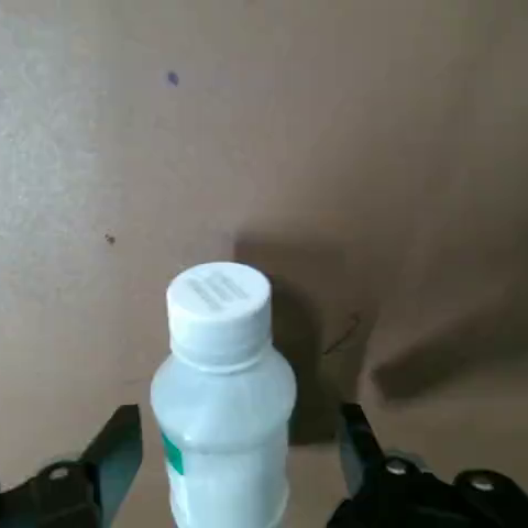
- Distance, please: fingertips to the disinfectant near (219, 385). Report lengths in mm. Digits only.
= 44
